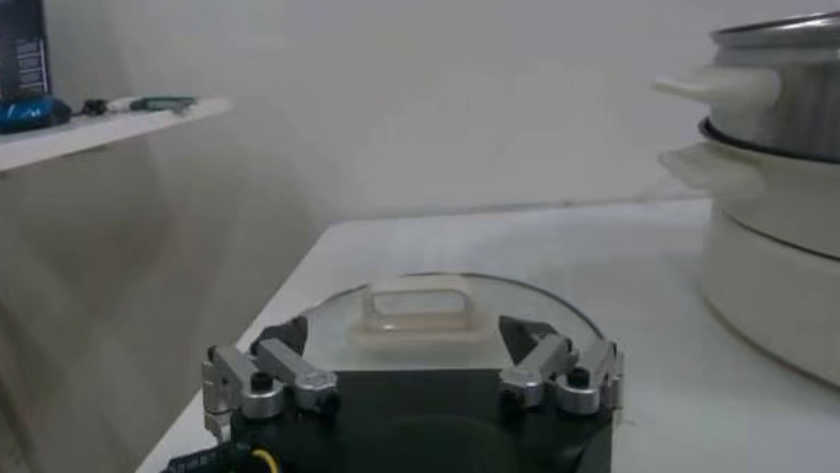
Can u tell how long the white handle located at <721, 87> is Around 7.8 centimeters
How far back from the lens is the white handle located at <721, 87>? Around 29.8 centimeters
